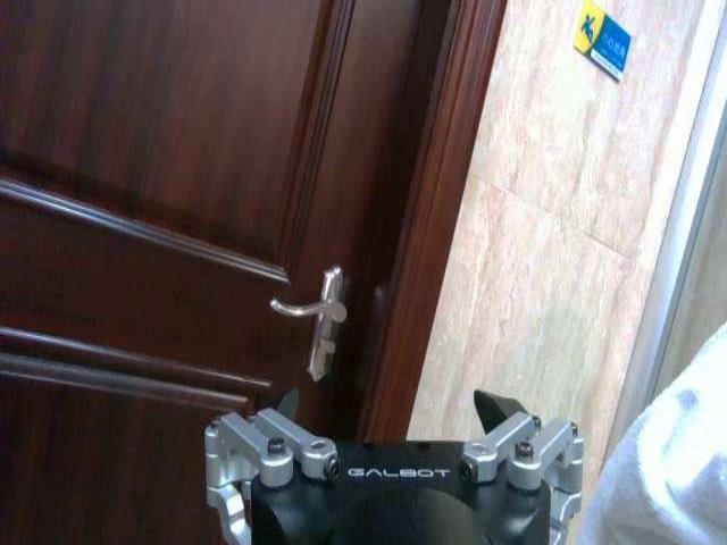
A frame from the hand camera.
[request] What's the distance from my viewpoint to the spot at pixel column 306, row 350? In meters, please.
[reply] About 0.587 meters.
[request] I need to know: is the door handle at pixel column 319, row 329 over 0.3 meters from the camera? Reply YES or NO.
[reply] YES.
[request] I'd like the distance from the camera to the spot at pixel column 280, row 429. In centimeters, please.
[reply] About 13.6 centimeters.
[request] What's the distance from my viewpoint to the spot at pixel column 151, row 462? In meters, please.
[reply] About 0.527 meters.
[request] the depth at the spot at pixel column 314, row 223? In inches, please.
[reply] About 22.5 inches.
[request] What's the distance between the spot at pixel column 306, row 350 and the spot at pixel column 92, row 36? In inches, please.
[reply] About 16.2 inches.
